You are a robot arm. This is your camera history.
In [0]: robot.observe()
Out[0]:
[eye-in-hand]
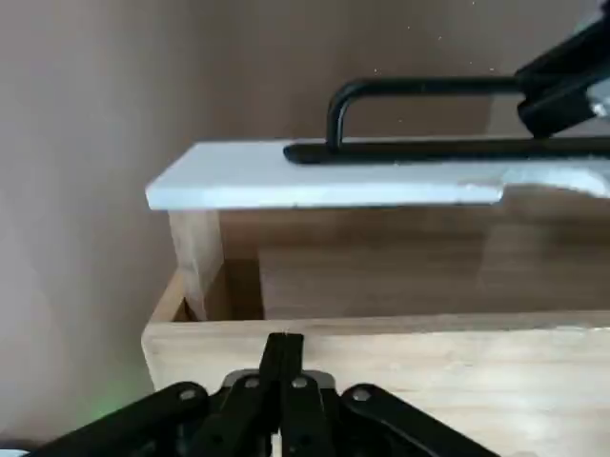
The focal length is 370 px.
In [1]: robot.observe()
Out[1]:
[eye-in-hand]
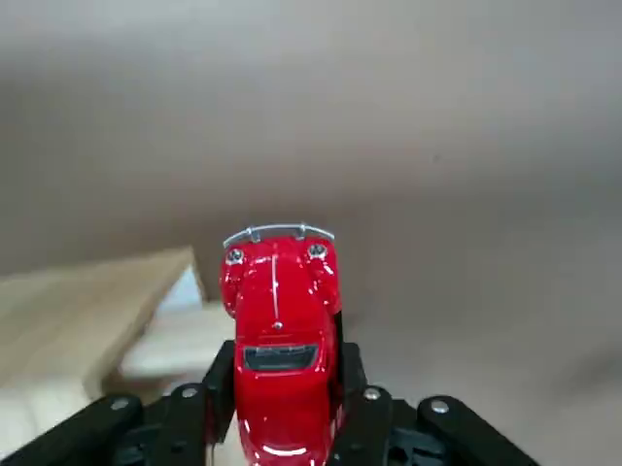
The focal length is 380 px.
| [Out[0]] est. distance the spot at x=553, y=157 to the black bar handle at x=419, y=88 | 6 cm |
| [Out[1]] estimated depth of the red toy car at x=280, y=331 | 12 cm |
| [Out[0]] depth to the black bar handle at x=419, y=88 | 14 cm |
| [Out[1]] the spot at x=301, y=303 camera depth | 13 cm |
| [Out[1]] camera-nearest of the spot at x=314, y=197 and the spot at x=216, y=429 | the spot at x=216, y=429 |
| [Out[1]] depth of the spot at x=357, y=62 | 34 cm |
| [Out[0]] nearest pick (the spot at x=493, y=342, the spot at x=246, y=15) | the spot at x=493, y=342 |
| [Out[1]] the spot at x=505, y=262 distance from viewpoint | 40 cm |
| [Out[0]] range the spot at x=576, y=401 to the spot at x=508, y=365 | 4 cm |
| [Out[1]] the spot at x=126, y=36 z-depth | 33 cm |
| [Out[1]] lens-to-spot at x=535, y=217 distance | 38 cm |
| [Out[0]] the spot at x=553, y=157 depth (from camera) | 14 cm |
